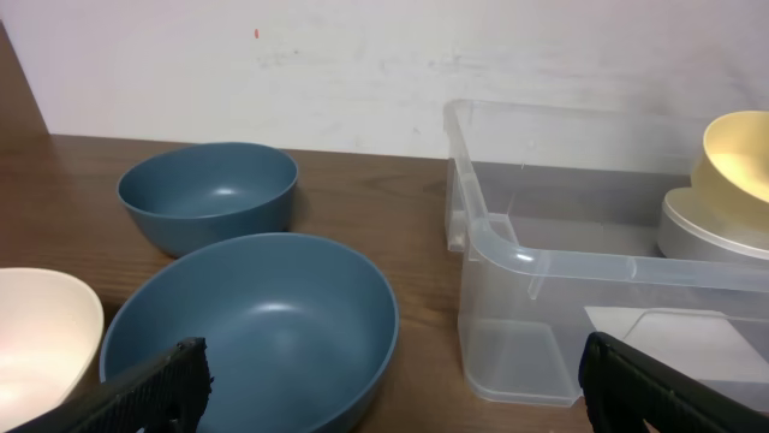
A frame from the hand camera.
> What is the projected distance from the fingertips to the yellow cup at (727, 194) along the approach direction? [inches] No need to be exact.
The yellow cup at (727, 194): 9 inches.
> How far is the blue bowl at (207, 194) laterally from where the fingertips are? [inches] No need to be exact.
Something like 8 inches to the left.
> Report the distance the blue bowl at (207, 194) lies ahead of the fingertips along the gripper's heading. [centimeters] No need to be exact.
36 centimeters ahead.
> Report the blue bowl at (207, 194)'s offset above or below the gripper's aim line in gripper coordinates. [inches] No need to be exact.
In the tool frame, the vertical correction needed to align with the blue bowl at (207, 194) is 4 inches down.
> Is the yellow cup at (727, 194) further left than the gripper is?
No.
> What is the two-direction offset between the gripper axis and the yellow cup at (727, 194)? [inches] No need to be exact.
It's 11 inches to the right and 2 inches down in the gripper's frame.
